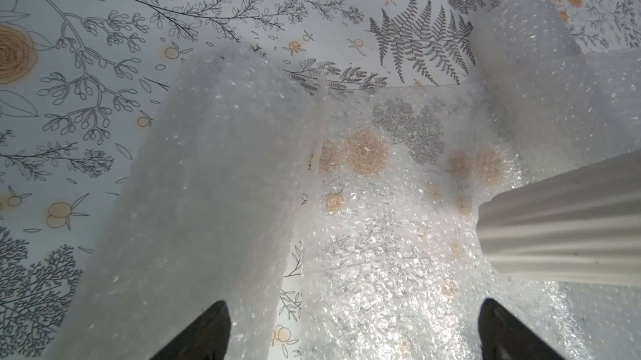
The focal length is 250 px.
Tell me whether the jaws would still fall short of the vase near column 596, row 223 once pushed 3 inches along their axis.
no
Give the two-axis move, ignoring depth, that centers the gripper on the vase near column 596, row 223. No need to be exact. Don't use digits.
five inches to the right / zero inches up
